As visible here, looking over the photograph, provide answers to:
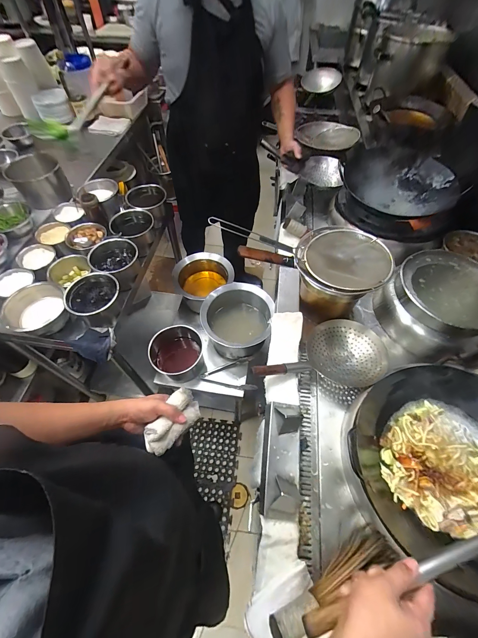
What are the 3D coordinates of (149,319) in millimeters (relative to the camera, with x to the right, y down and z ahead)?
(-511, 1, 1537)

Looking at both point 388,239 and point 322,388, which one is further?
point 388,239

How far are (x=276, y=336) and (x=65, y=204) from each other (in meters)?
0.885

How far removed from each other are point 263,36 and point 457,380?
1120 mm

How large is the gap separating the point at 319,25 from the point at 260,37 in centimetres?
158.1

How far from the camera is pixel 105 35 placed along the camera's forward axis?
1.146 m

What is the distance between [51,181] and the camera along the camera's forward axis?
3.033 ft

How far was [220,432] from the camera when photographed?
4.661ft

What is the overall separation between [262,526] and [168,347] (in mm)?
710

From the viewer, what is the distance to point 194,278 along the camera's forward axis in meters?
1.222

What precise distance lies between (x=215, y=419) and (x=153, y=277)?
3.564ft

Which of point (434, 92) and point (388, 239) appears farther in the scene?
point (434, 92)

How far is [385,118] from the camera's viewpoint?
118.7 centimetres

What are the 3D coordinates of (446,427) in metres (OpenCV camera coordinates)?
(0.513, 0.268, 0.662)

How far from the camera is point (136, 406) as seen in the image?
0.518 metres

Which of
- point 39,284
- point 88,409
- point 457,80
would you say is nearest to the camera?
point 88,409

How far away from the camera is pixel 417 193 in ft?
3.337

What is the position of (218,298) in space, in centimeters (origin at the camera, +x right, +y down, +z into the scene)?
(-8.3, -8.3, 108.1)

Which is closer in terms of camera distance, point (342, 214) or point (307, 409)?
point (307, 409)

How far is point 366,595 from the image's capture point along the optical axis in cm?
33.5

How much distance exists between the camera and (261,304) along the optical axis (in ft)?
3.469

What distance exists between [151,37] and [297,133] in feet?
3.021

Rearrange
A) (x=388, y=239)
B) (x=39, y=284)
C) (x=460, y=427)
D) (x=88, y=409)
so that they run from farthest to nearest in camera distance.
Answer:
(x=388, y=239)
(x=39, y=284)
(x=460, y=427)
(x=88, y=409)
